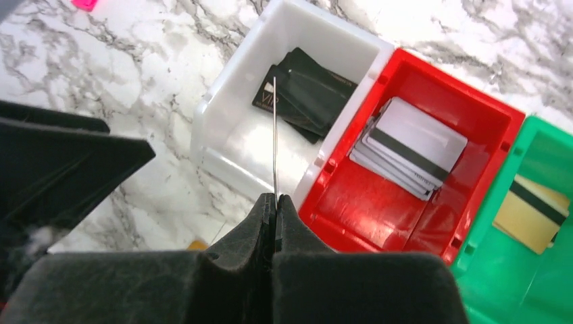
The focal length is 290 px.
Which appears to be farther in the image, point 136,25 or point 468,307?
point 136,25

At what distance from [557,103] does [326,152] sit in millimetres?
280

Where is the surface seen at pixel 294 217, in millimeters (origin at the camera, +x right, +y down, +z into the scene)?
(3, 20, 108)

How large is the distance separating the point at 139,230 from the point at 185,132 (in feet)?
0.39

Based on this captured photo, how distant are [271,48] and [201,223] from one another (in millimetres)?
198

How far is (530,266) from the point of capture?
289 millimetres

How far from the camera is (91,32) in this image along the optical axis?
36.3 centimetres

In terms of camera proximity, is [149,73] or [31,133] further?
[149,73]

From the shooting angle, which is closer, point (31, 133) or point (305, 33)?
point (31, 133)

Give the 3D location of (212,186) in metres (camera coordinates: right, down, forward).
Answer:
(-0.083, 0.025, 0.321)

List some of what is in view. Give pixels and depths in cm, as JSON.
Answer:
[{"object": "white bin", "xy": [223, 121], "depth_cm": 29.3}]

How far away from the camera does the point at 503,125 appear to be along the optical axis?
243 millimetres

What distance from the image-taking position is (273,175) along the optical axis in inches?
12.54

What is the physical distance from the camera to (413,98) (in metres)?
0.29

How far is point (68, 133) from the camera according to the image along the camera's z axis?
0.488 feet

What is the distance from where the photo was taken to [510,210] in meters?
0.30

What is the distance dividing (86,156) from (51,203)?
0.093ft

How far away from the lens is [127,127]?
338mm
